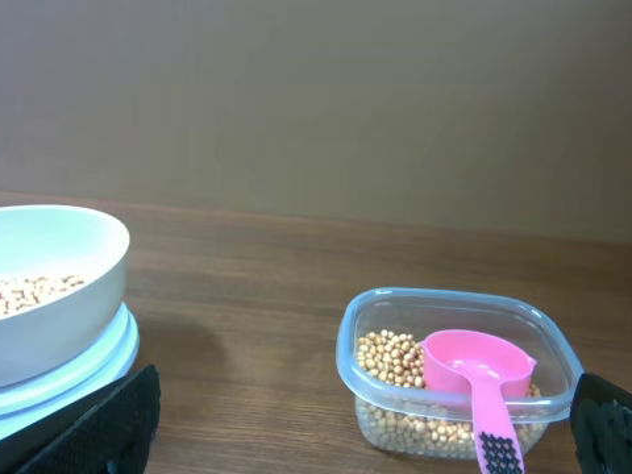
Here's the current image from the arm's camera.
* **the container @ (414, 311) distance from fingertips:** 0.254 m.
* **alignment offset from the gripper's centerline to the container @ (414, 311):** Right 0.037 m, down 0.127 m.
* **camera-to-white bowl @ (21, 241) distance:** 0.346 m.
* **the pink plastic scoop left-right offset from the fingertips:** Right 0.082 m.
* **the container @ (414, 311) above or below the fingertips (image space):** Above.
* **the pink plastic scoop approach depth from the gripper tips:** 0.179 m.
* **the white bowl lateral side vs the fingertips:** Left.
